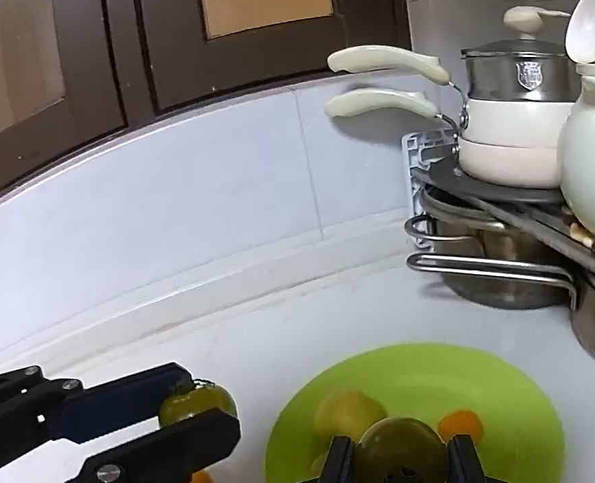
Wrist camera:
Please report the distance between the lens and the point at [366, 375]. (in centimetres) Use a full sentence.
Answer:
The point at [366, 375] appears at a camera distance of 34 centimetres.
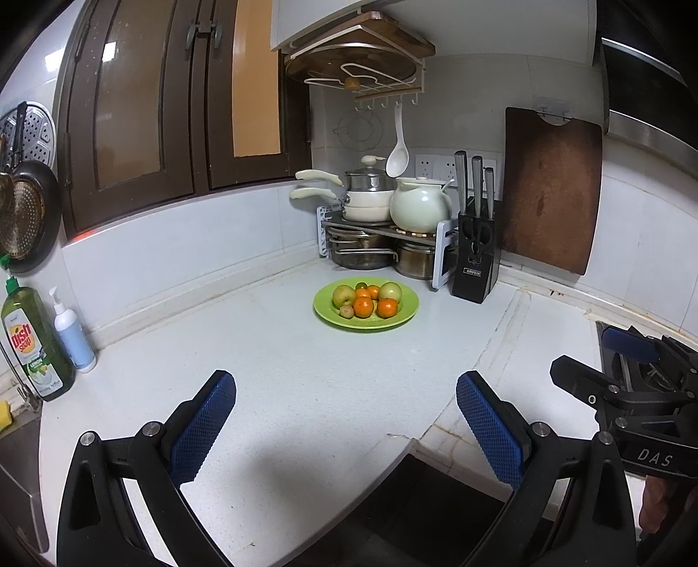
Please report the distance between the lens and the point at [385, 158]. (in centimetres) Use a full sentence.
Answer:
The point at [385, 158] appears at a camera distance of 71 centimetres.
